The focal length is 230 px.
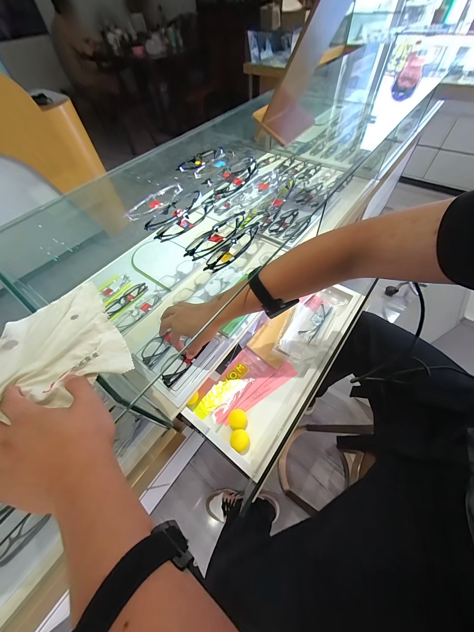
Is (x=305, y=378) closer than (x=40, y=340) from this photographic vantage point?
No

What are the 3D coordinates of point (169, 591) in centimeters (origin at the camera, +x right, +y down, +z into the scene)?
(-4.2, 17.1, 14.1)

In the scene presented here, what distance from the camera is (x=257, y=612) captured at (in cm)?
37.1

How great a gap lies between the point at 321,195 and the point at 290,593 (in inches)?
40.39

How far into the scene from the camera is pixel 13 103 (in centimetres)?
113.8

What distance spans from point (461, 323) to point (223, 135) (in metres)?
1.21

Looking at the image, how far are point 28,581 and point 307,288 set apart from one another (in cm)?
63.8

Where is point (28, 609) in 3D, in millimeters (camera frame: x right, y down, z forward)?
(-327, 460, 356)

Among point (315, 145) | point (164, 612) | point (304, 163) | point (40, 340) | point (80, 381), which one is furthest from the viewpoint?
point (315, 145)

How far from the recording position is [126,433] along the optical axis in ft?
1.46

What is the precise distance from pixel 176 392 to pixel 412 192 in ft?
8.60

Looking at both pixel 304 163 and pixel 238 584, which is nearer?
pixel 238 584

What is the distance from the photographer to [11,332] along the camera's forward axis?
0.33 metres

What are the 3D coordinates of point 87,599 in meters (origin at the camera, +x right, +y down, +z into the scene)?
(-0.092, 0.174, 0.140)

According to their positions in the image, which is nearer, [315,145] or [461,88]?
[315,145]

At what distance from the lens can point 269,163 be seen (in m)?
1.04

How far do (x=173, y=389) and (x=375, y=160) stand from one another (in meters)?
1.25

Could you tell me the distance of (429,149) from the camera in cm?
178.7

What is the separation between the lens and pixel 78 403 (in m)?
0.25

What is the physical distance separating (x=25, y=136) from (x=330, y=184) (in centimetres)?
162.7

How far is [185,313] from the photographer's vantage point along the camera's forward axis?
0.45m

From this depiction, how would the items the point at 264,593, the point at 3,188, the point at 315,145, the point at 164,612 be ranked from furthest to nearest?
the point at 3,188 → the point at 315,145 → the point at 264,593 → the point at 164,612

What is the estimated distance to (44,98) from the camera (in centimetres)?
130.9
